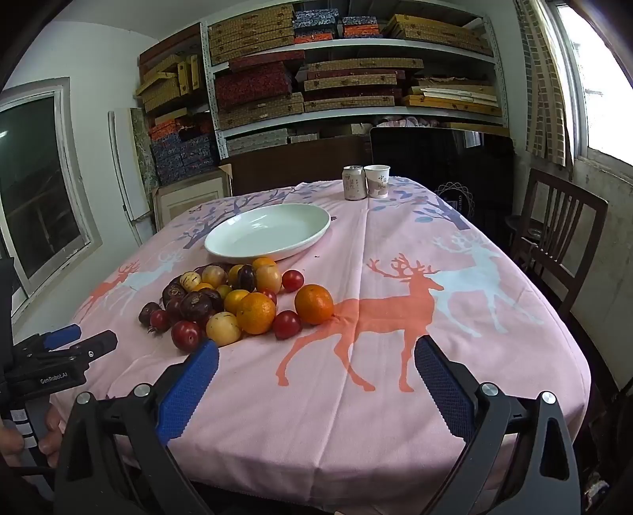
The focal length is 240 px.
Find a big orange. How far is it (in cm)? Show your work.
Pixel: (313, 301)
Edges: (314, 284), (314, 324)
Apparent span = 324 − 284 = 40 px
Physical span ≈ 4.4 cm
Distance from the camera = focal length × physical span ÷ apparent span = 240 × 4.4 ÷ 40 = 26.4 cm
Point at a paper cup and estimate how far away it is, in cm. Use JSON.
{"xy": [376, 174], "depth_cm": 59.6}
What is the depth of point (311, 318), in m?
0.26
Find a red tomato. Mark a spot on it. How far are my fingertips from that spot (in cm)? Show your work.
Where the fingertips would meet: pixel (320, 337), depth ≈ 12.9 cm
Red tomato: pixel (287, 324), depth ≈ 25.5 cm
Forward = object depth − fingertip depth = 25.5 − 12.9 = 12.6 cm
Right of the fingertips ≈ -3.4 cm
Down from the fingertips ≈ 2.2 cm
Distance = √(forward² + right² + down²) = √(12.6² + (-3.4)² + 2.2²) = 13.2 cm
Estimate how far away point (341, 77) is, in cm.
105.8
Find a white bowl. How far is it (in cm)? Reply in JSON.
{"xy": [277, 231], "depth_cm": 51.3}
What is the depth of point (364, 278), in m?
0.33
